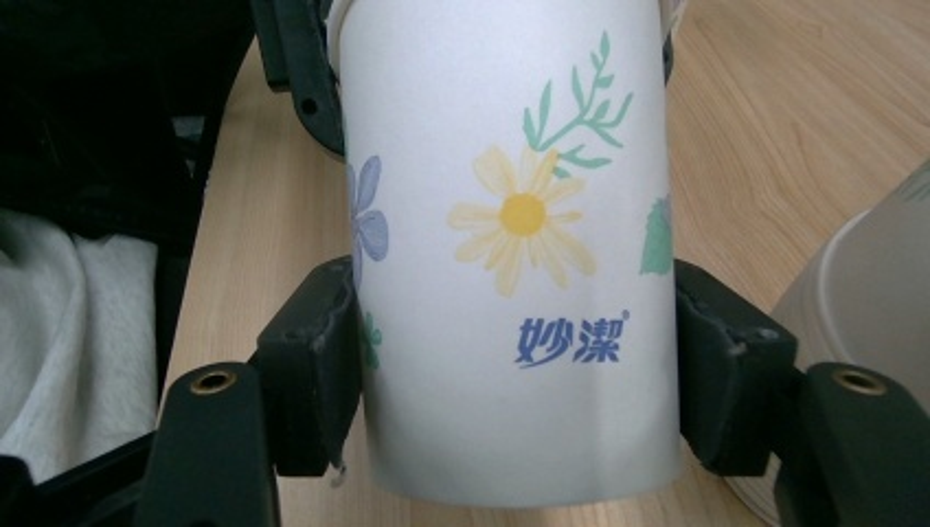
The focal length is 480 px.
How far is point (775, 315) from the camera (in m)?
0.12
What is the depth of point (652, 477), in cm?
7.6
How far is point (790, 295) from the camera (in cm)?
12.5
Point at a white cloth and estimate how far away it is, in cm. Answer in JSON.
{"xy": [80, 380], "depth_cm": 22.7}
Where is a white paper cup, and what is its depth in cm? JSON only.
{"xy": [505, 93], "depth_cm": 7.0}
